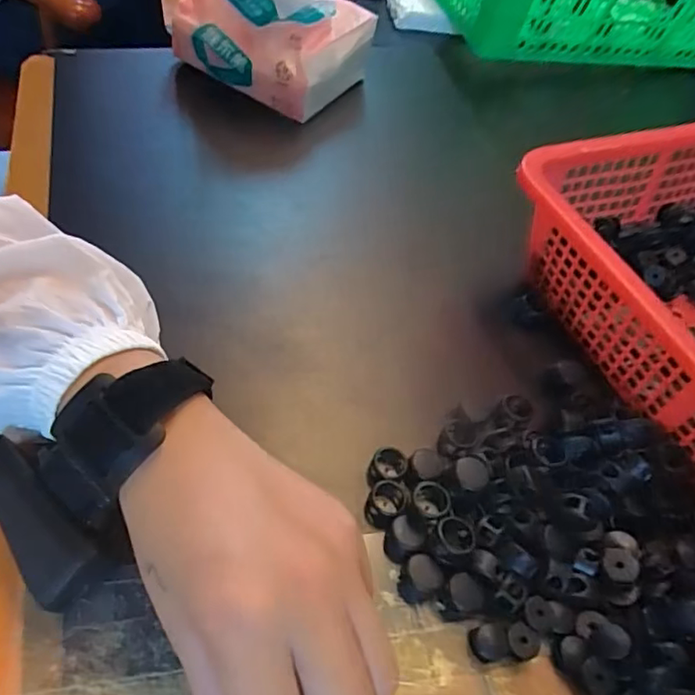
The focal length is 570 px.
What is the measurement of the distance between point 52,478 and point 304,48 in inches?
13.89

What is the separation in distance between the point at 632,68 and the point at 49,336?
22.61 inches

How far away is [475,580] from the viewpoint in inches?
9.88

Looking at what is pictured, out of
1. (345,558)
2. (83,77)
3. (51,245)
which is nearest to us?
(345,558)

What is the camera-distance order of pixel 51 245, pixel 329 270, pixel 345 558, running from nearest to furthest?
pixel 345 558 < pixel 51 245 < pixel 329 270

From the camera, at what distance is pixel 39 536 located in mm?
199

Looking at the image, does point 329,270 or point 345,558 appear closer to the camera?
point 345,558

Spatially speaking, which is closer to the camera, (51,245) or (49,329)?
(49,329)

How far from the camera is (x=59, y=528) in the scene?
20.1cm

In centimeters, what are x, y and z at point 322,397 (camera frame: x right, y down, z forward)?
(-1.7, 2.7, 30.3)

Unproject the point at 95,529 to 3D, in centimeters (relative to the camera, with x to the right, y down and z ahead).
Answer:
(-10.1, 7.2, 20.7)

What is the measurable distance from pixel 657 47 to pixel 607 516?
1.578 ft

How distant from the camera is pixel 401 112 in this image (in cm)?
48.8

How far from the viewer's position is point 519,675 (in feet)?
0.795

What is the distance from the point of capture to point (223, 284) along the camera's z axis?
0.340 metres

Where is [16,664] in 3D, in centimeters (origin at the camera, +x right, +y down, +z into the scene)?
(-12.8, 12.3, 19.6)

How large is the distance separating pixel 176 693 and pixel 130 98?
44.5cm

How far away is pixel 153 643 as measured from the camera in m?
0.213

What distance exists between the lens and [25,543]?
19.8 centimetres

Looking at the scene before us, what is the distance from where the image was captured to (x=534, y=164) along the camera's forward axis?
1.097ft

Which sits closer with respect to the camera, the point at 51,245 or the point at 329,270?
the point at 51,245

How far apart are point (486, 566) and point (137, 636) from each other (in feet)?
0.482

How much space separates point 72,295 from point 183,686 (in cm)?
17.0
